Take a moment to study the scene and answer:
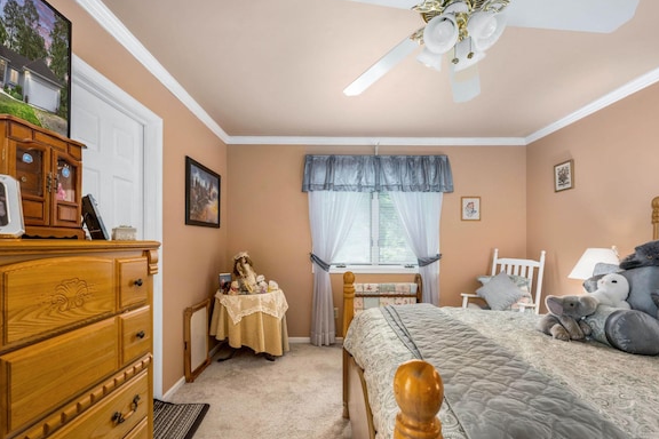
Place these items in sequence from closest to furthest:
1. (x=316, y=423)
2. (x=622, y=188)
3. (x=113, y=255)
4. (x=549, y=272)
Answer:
(x=113, y=255), (x=316, y=423), (x=622, y=188), (x=549, y=272)

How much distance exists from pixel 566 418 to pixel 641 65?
9.00 ft

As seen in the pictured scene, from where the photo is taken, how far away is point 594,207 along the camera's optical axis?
2.96m

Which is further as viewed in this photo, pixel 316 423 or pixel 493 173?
pixel 493 173

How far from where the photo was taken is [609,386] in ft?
3.51

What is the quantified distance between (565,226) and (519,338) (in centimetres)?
230

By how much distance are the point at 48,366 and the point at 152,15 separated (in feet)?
6.02

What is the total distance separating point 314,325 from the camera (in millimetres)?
3817

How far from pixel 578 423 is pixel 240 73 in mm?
2669

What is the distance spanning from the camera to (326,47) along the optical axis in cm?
209

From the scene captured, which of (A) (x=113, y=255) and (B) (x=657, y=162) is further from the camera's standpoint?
(B) (x=657, y=162)

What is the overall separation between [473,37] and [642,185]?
7.57 feet

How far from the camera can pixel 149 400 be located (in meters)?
1.39

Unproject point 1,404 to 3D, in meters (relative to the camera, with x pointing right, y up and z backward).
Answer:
(-0.79, -0.44, -0.76)

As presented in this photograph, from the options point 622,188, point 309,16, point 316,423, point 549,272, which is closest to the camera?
point 309,16

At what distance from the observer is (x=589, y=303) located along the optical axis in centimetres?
166

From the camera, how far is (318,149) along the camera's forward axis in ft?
13.3

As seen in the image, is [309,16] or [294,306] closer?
[309,16]

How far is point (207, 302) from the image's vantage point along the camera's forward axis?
10.8ft

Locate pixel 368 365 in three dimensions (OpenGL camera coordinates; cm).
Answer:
(18, -67, -144)

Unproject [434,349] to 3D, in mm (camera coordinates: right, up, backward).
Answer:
(461, -573, -1378)

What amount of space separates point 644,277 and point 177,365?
3334 mm

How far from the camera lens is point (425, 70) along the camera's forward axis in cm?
236
